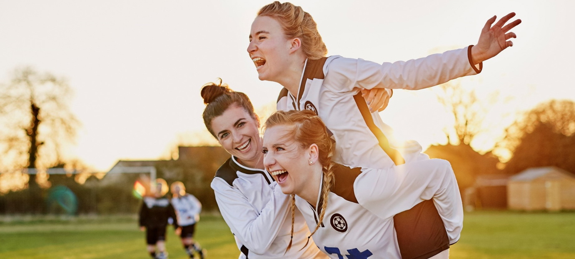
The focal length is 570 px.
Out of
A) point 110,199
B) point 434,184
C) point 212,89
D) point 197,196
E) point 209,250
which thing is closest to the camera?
point 434,184

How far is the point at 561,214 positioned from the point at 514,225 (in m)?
14.8

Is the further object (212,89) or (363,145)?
(212,89)

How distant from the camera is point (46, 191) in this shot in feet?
102

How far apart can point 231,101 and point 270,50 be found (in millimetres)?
596

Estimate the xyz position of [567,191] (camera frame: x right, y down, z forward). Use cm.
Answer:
(2200, 485, 4456)

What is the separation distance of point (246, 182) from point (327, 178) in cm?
89

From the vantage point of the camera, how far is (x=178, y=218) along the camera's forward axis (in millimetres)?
16375

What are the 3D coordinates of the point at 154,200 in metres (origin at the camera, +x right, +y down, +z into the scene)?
(-3.71, 1.97, 15.78)

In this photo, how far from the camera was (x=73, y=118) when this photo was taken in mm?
32625

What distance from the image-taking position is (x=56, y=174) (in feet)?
103

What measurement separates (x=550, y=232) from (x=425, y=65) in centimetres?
2180

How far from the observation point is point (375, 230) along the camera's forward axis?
3.08m

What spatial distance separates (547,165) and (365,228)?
2192 inches

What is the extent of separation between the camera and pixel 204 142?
4034cm

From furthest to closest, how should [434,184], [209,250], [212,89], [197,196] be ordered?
1. [197,196]
2. [209,250]
3. [212,89]
4. [434,184]

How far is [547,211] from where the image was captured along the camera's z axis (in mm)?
43500

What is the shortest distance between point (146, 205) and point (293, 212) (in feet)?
42.6

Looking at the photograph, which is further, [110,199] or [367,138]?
[110,199]

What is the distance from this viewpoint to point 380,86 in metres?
3.11

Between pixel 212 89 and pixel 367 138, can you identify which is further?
pixel 212 89

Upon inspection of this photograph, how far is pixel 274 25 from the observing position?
341 cm

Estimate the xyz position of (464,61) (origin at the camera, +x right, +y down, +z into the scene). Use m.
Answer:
(0.87, -0.33, 2.78)
